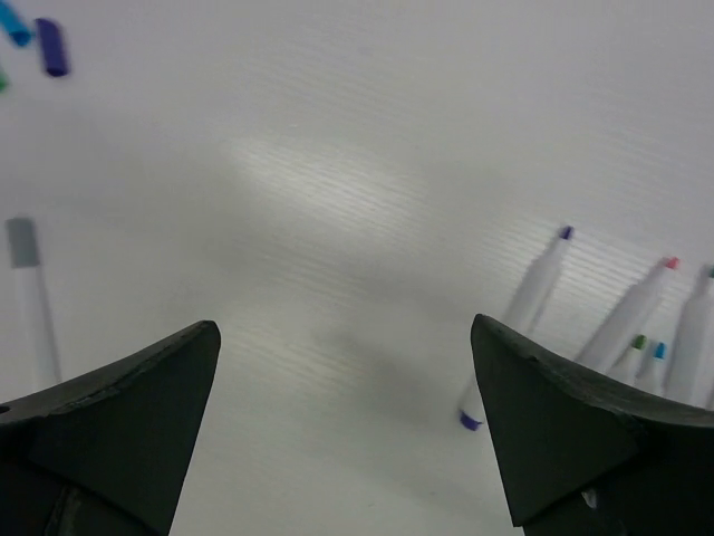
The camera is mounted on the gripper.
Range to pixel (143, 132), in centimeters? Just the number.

25.3

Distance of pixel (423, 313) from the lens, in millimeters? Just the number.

230

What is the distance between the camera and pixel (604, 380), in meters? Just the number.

0.090

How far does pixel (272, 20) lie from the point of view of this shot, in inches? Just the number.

9.4

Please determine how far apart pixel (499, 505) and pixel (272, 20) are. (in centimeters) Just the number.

28.4

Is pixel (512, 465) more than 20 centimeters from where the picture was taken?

No.

